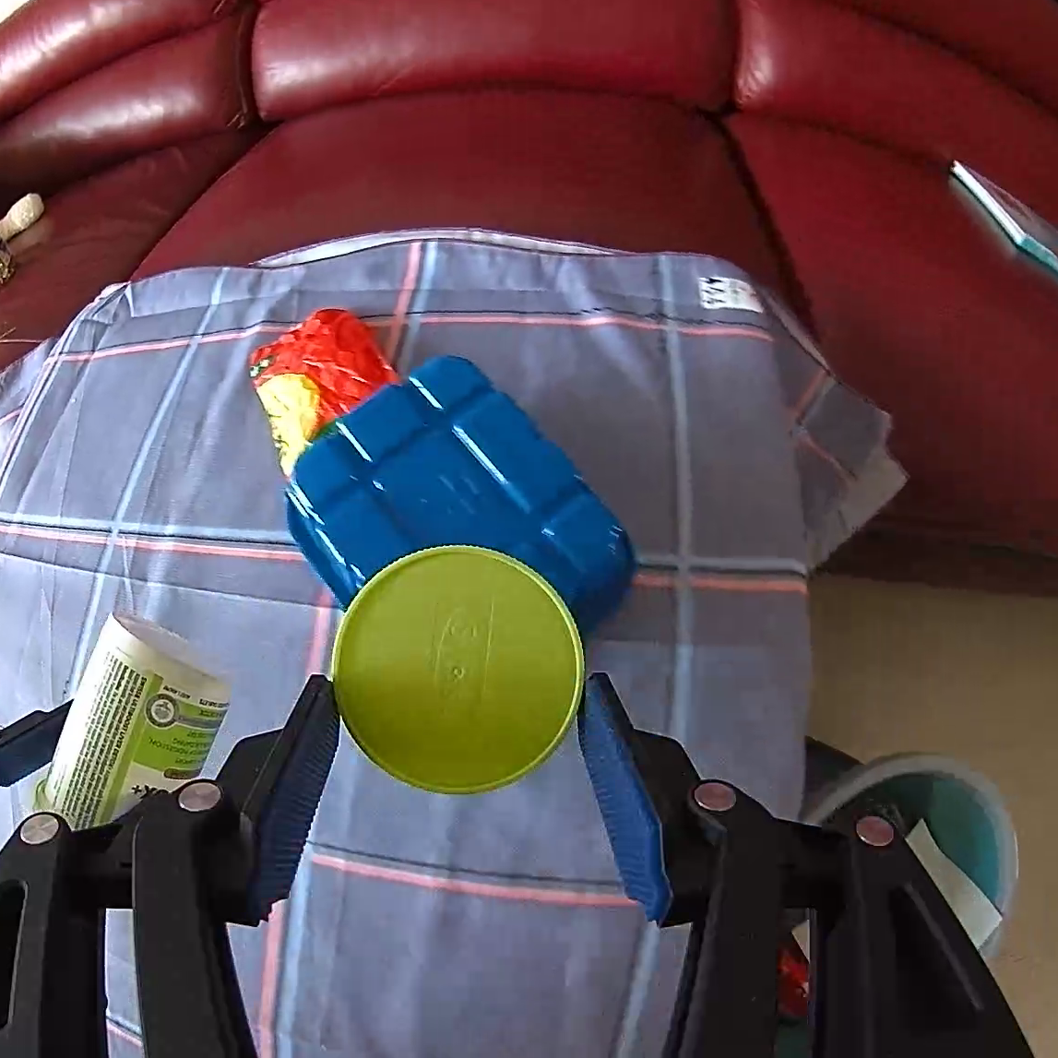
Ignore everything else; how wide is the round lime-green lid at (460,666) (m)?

0.055

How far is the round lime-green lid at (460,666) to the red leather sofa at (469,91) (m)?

0.798

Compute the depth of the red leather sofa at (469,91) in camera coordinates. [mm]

588

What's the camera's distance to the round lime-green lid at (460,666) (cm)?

11.9

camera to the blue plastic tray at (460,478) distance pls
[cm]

22.1

